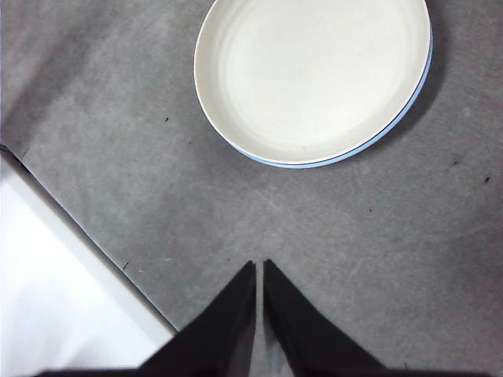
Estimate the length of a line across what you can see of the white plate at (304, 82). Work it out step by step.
Real span ≈ 20.2 cm
Opposite edges: (196, 83), (422, 83)
Apparent span = 422 - 196 = 226 px
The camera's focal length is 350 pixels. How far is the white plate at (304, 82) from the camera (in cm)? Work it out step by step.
Depth = focal length * real span / apparent span = 350 * 20.2 / 226 = 31.3 cm
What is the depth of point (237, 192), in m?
0.336
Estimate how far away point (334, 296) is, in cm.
28.4
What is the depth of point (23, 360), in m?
0.374
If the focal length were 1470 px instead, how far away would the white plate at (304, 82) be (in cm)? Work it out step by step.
Depth = focal length * real span / apparent span = 1470 * 20.2 / 226 = 131.4 cm
